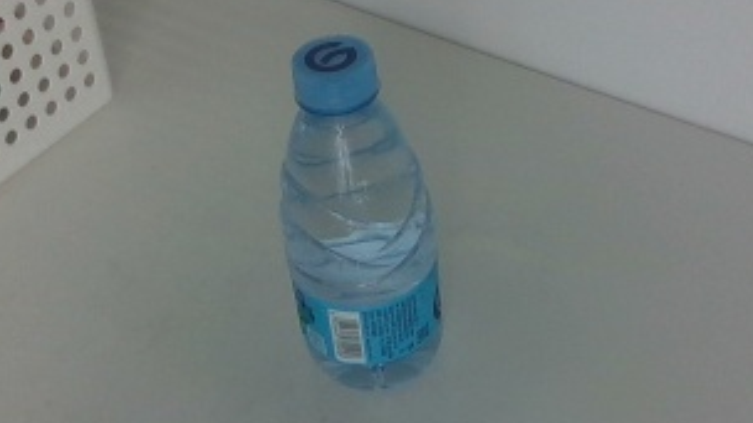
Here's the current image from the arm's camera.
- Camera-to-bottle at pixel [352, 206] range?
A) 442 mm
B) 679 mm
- A
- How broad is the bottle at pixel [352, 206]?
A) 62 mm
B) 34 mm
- A
